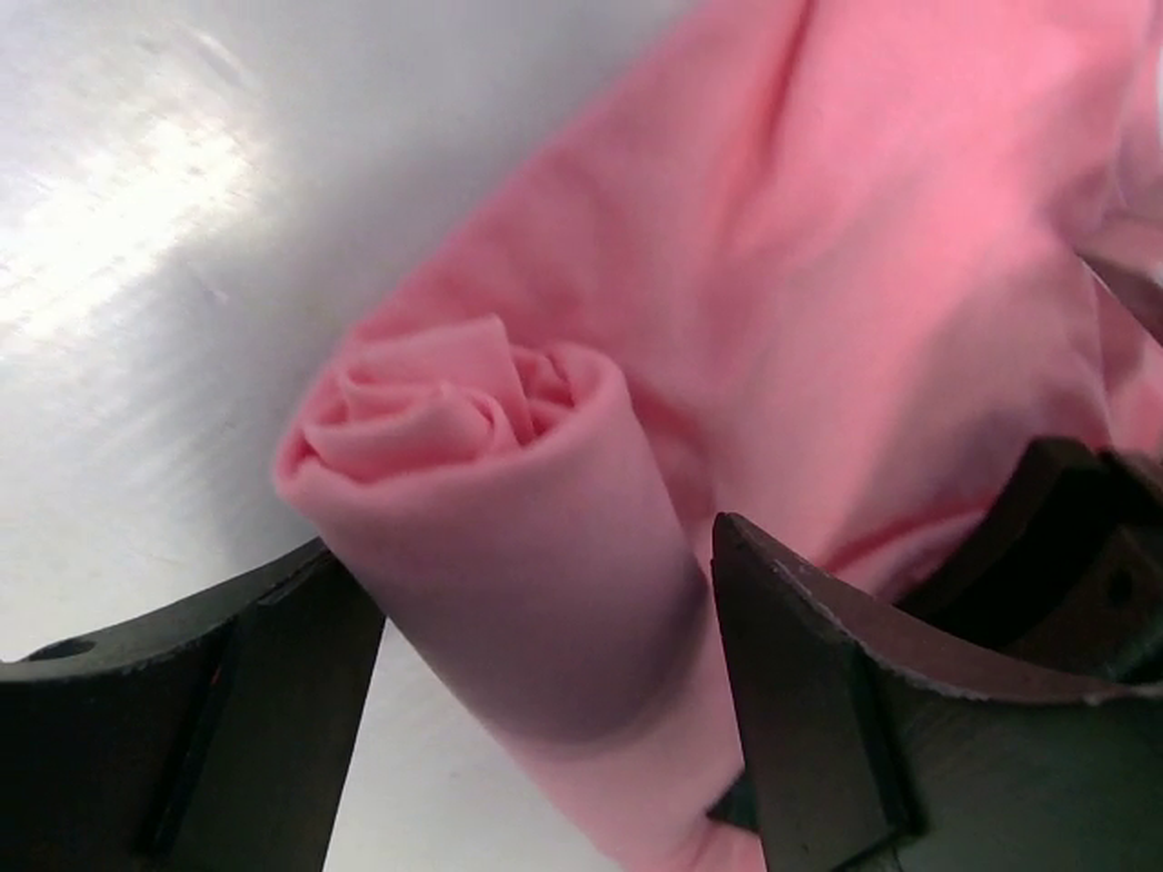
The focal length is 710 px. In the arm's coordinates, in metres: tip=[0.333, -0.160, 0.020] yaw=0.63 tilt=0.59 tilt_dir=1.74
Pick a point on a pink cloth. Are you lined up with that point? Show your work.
Pink cloth: pixel (785, 291)
Going straight down, the gripper lands at: (550, 525)
Offset right in the image ≈ 0.058 m
Offset up in the image ≈ 0.044 m
Image right, in the arm's axes = (cos(yaw), sin(yaw)) = (cos(0.63), sin(0.63)) = (0.808, 0.589)
Image up, in the arm's axes = (-sin(yaw), cos(yaw)) = (-0.589, 0.808)
Move = offset right × image right + offset up × image up = 0.058 × (0.808, 0.589) + 0.044 × (-0.589, 0.808) = (0.021, 0.070) m
Goal = tip + move = (0.333, -0.160) + (0.021, 0.070) = (0.354, -0.090) m
Length of the move = √(0.021² + 0.070²) = 0.073 m
Lined up (within 0.02 m)? 0.073 ≥ 0.02, so no
